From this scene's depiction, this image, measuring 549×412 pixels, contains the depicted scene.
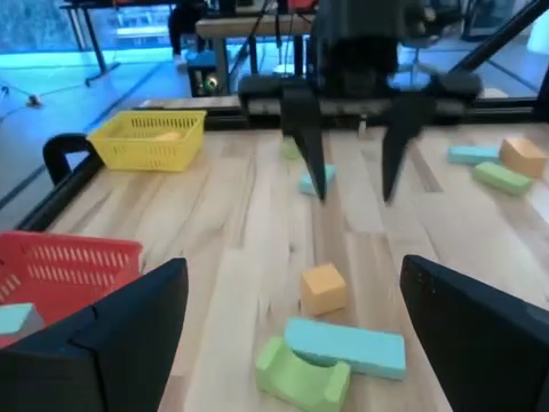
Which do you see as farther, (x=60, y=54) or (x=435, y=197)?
(x=60, y=54)

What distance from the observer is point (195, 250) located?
0.401 meters

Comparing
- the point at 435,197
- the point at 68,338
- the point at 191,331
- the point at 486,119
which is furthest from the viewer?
the point at 486,119

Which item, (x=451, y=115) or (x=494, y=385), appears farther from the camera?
(x=451, y=115)

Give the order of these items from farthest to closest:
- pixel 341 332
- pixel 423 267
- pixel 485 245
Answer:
pixel 485 245, pixel 341 332, pixel 423 267

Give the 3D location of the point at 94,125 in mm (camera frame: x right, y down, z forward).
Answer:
(-1417, -633, 2851)

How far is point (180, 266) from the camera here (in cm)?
9.8

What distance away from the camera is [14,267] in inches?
13.89

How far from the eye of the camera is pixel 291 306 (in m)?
0.334

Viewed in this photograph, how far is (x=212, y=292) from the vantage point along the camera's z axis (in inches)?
13.76

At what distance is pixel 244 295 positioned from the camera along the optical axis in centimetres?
34.6

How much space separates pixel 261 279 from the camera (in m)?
0.362

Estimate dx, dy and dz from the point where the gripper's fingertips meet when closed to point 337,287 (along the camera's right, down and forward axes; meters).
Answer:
(0.048, 0.049, 0.205)

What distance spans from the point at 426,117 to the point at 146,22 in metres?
4.646

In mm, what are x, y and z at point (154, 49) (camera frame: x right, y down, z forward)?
(-1408, -1836, 4303)

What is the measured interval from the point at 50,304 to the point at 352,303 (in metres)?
0.282

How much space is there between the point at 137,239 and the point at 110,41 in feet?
15.155

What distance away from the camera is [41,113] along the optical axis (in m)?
3.140

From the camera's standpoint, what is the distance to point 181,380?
27.7 cm

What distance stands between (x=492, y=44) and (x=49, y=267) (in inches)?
26.46

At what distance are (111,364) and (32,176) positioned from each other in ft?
8.699

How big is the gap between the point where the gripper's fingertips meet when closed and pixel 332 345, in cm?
19.6

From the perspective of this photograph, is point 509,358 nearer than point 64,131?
Yes

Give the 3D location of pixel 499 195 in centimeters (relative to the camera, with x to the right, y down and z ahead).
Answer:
(27.7, -1.3, 46.5)

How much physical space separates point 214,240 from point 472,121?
0.503 metres

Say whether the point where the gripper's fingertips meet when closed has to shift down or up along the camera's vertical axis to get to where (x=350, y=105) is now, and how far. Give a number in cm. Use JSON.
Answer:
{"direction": "up", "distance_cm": 10.0}

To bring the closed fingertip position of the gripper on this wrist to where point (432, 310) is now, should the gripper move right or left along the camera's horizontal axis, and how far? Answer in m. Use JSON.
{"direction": "right", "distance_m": 0.033}
